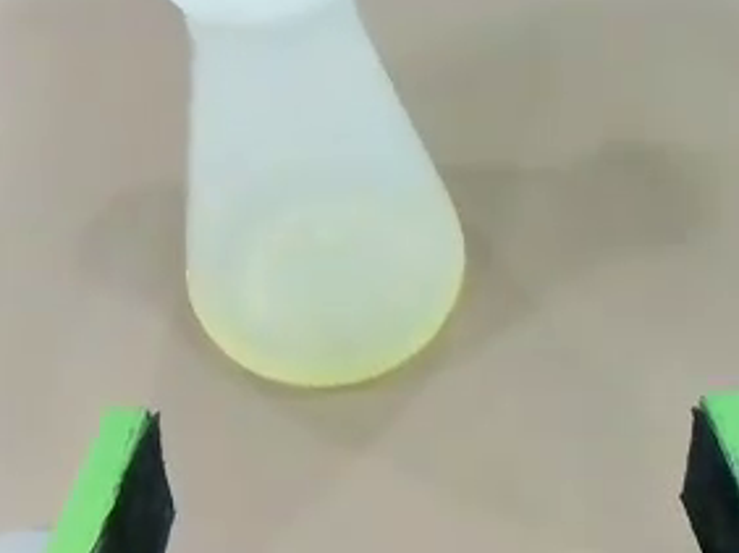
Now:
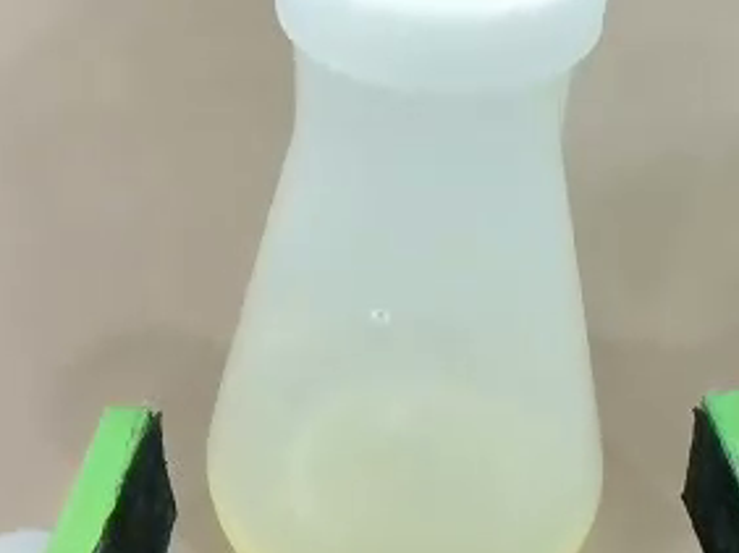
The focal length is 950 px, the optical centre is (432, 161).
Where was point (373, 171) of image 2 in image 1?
[228, 75]
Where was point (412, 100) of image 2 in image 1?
[237, 35]
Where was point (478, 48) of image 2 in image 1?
[265, 4]
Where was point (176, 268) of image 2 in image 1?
[166, 142]
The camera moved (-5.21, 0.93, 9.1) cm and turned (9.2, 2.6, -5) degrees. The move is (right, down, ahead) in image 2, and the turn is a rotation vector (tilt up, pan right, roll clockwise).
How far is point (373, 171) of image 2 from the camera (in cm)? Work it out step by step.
Match in image 1: (228, 75)
Lens distortion: small
Corrected for the turn = (228, 75) rotated by (-9.2, -2.6, 5) degrees = (185, 208)
Shift in x = 185 − 373 = -188 px
Pixels from centre = 185 − 432 = -247 px
Depth = (focal length × move right − pixels from centre × move ahead) / shift = (950 × (-5.21) − (-247) × 9.1) / (-188) = (-4949.5 − (-2247.7)) / (-188) = -2701.8 / (-188) = 14.4 cm
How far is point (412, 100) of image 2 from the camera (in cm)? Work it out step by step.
Match in image 1: (237, 35)
Lens distortion: small
Corrected for the turn = (237, 35) rotated by (-9.2, -2.6, 5) degrees = (199, 169)
Shift in x = 199 − 412 = -213 px
Pixels from centre = 199 − 432 = -233 px
Depth = (focal length × move right − pixels from centre × move ahead) / shift = (950 × (-5.21) − (-233) × 9.1) / (-213) = (-4949.5 − (-2120.3)) / (-213) = -2829.2 / (-213) = 13.3 cm
